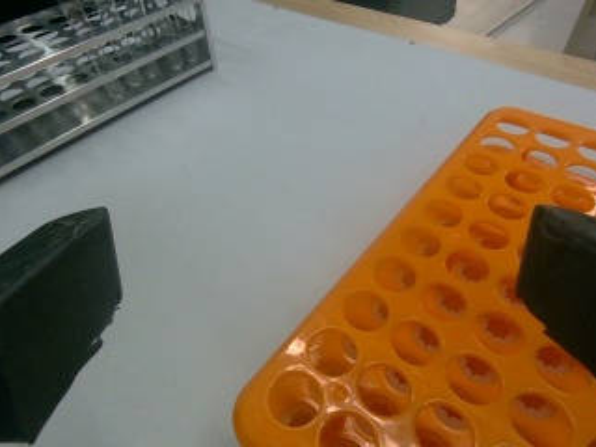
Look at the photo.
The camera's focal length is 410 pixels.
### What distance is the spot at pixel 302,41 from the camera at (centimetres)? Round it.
45 cm.

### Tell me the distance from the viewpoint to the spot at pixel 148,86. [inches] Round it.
15 in.

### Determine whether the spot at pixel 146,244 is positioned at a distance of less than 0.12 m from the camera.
No.

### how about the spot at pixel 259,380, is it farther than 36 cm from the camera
No.

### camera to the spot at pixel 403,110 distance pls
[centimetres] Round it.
35 cm.

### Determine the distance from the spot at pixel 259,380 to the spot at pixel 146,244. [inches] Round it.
6 in.

